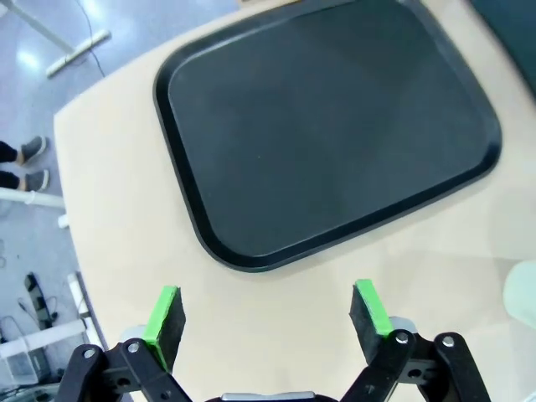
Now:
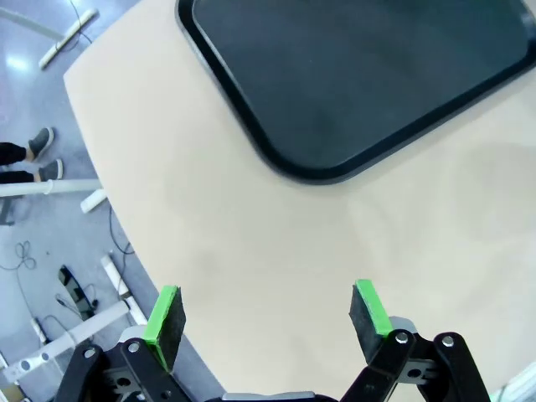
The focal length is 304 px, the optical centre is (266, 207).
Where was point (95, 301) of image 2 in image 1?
[55, 314]
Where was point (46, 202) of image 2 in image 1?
[26, 208]
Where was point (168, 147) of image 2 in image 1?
[129, 210]
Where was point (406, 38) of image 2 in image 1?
[352, 145]
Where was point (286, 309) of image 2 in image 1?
[205, 366]
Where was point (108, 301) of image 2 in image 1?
[67, 317]
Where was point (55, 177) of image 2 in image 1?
[39, 187]
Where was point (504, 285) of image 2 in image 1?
hidden
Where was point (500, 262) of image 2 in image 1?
hidden
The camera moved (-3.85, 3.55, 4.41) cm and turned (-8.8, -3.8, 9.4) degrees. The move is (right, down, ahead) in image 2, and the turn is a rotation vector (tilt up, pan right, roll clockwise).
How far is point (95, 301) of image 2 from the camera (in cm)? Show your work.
Same point in image 1: (55, 314)
Lens distortion: too large to triangulate
Estimated depth ≈ 135.8 cm
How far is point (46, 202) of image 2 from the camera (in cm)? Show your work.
Same point in image 1: (26, 208)
Lens distortion: too large to triangulate
Estimated depth ≈ 137.7 cm
